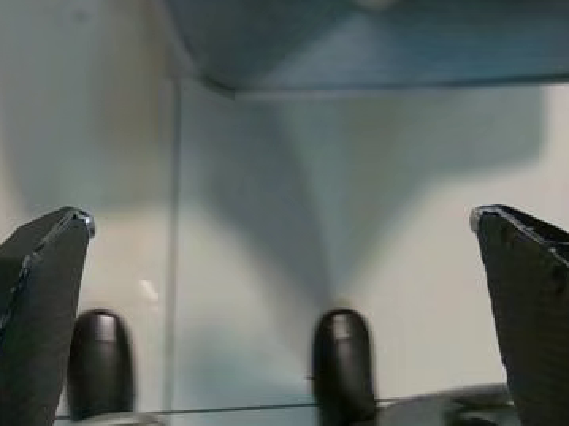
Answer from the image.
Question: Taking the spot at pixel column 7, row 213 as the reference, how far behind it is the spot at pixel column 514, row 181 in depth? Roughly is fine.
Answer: Roughly 201 millimeters farther from the camera.

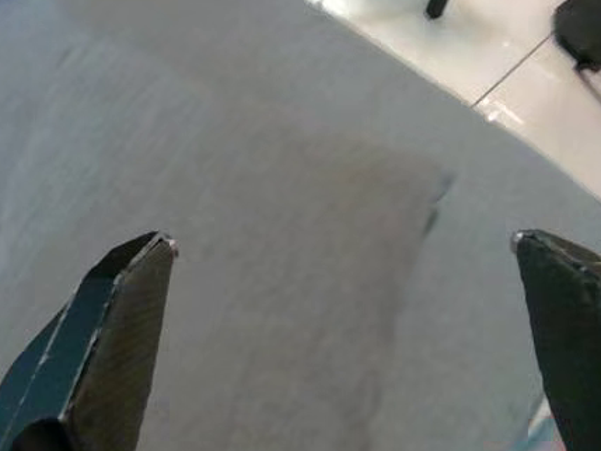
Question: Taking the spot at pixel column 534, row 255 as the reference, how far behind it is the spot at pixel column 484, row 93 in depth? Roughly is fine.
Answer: Roughly 816 millimeters farther from the camera.

